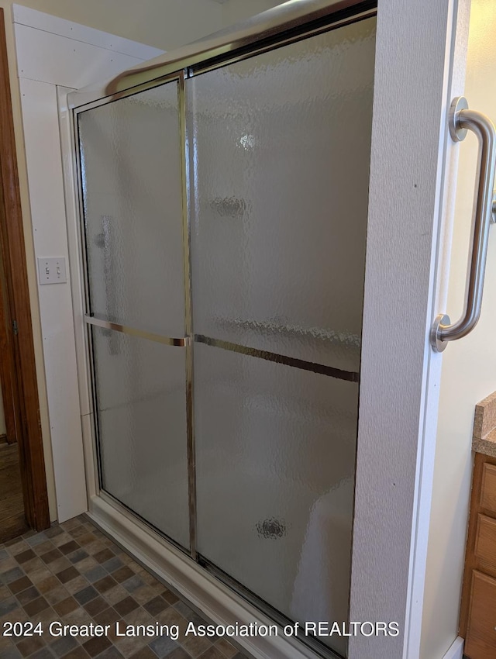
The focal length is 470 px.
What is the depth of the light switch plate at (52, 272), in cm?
199.6
